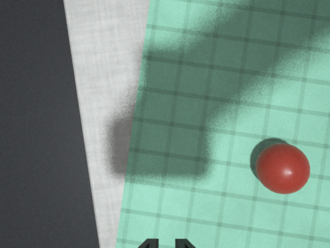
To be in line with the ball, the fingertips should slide 0.09 m right.
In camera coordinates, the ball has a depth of 0.22 m.
